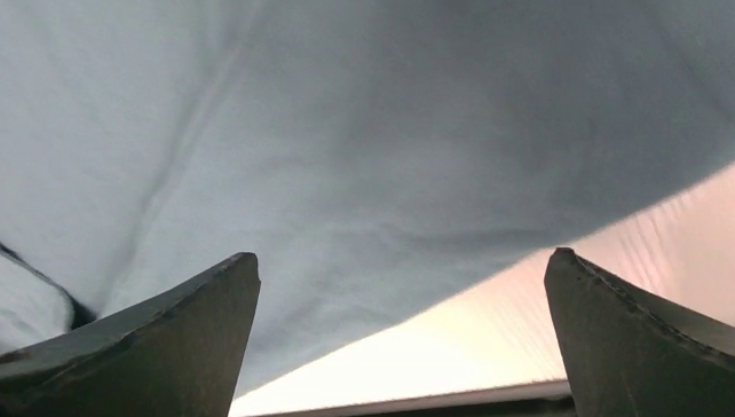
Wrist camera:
How far does the camera sit from the spot at pixel [601, 319], in centimetres? A rough figure will do. Digits only.

10

Depth order question: does the spot at pixel [488, 245] come after the spot at pixel [624, 356] going away from the camera? Return a boolean.

True

how far apart the spot at pixel [444, 340] and the spot at pixel [601, 319]
(in centimetres) A rough figure will do. Digits only.

14

Where along the depth axis is the spot at pixel [97, 291], counting from the camera, in centimetres? A rough figure will do. Digits only.

33

How far from the spot at pixel [624, 356] is the spot at pixel [61, 185], in centimetres? A rough figure will do. Digits only.

29

In terms of depth, which comes first from the camera: the spot at pixel [20, 165] or the spot at pixel [444, 340]?

spot at pixel [444, 340]

Compute the depth of the spot at pixel [61, 185] in camera coordinates. (in centimetres) A rough figure will do. Digits only.

28

